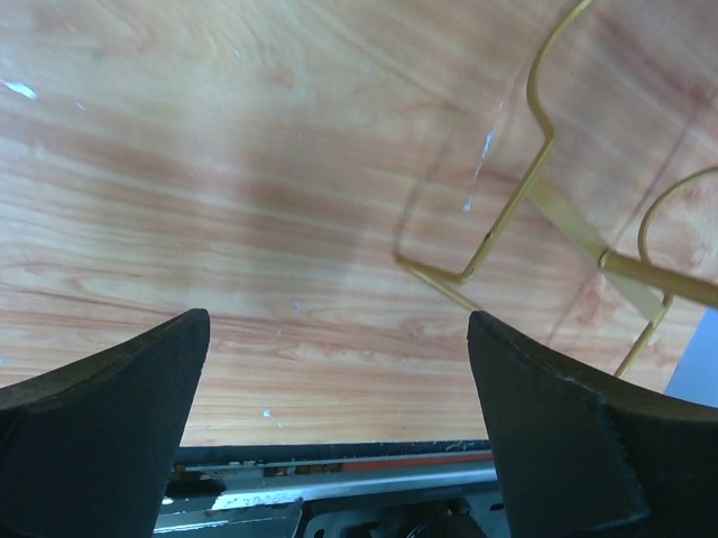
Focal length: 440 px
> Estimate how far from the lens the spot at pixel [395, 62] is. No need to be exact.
186 mm
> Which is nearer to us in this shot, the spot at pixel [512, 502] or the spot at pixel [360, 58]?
The spot at pixel [512, 502]
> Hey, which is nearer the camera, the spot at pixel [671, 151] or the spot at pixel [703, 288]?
The spot at pixel [703, 288]
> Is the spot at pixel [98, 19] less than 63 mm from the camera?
No
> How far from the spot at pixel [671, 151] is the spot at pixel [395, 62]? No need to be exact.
214 mm
